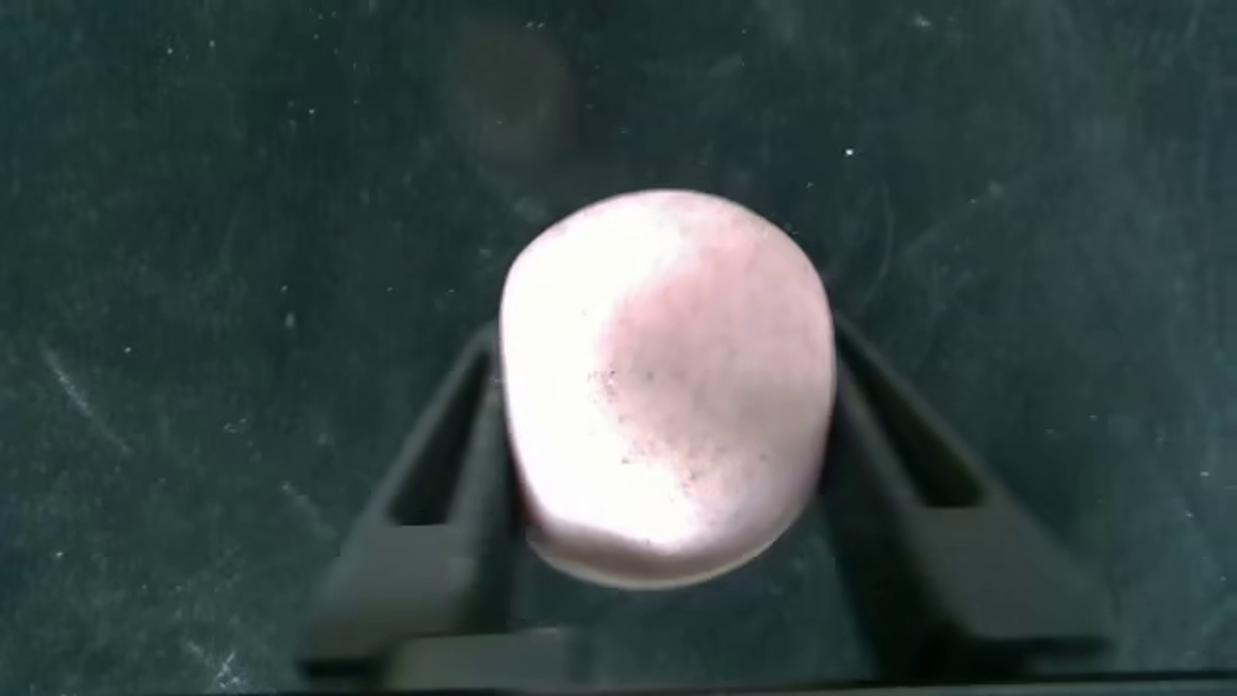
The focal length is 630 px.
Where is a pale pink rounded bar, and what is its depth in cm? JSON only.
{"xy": [667, 321], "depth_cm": 8.1}
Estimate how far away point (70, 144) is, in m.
0.118
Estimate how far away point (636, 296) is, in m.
0.081
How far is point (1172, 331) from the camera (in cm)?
19.5
